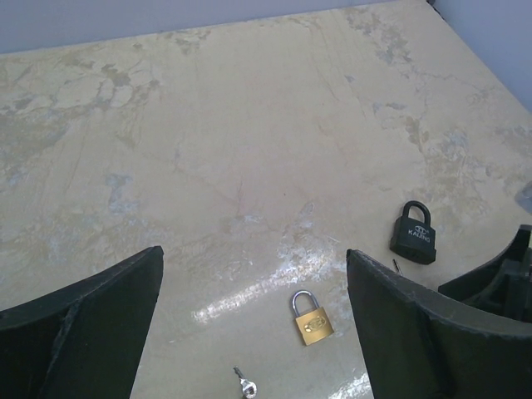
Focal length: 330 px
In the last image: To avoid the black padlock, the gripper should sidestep left.
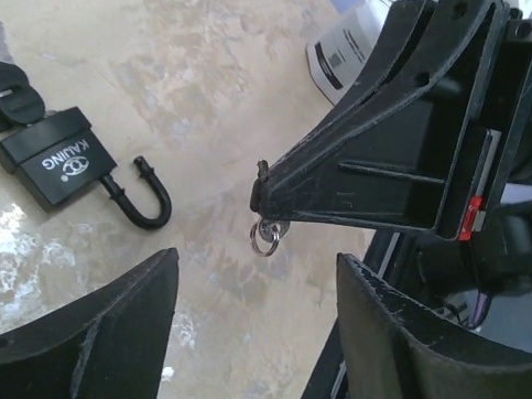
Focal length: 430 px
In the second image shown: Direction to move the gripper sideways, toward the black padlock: left.
